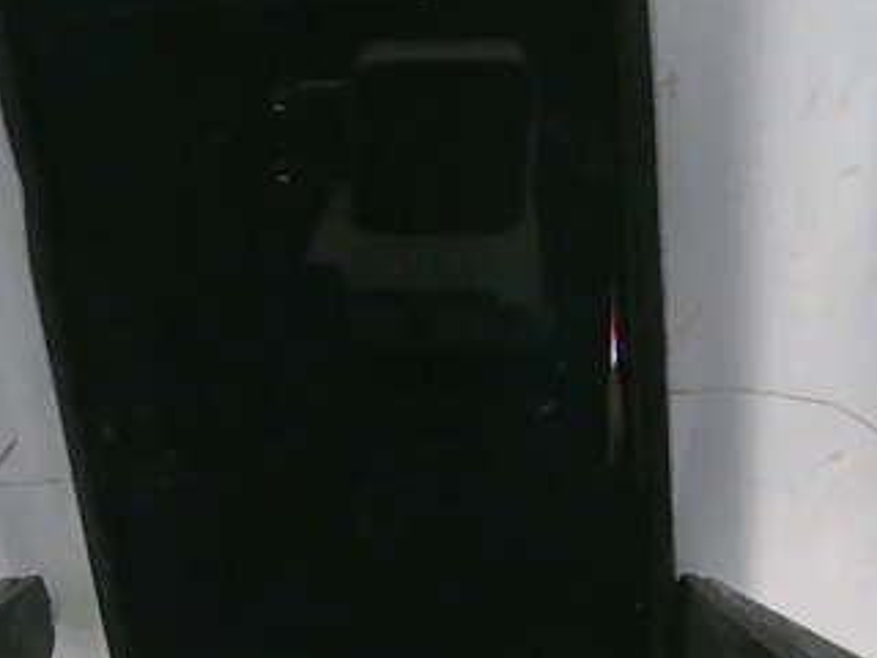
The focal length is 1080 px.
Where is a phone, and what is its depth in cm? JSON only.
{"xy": [330, 89], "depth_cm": 12.9}
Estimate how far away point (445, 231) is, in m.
0.133
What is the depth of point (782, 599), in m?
0.151
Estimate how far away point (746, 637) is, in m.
0.120
